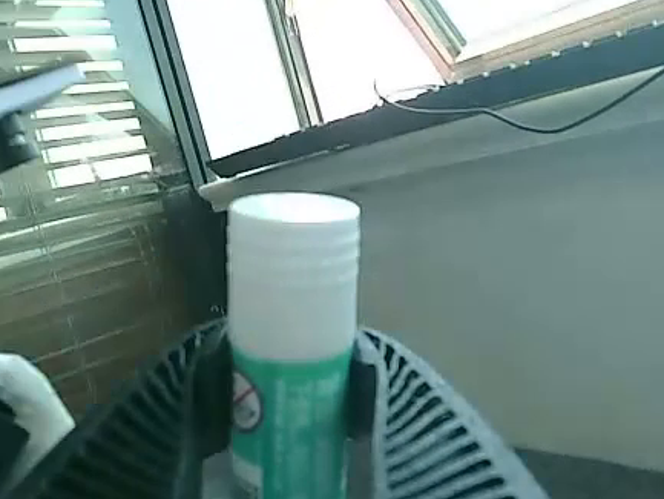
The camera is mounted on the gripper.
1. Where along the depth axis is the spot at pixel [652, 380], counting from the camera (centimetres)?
45.6 cm
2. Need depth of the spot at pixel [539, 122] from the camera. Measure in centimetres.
38.5 cm
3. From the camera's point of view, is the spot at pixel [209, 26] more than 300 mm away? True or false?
true
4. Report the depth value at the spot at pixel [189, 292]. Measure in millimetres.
682 mm
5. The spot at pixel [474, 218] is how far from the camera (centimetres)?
49.9 cm
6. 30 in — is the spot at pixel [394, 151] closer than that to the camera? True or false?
true
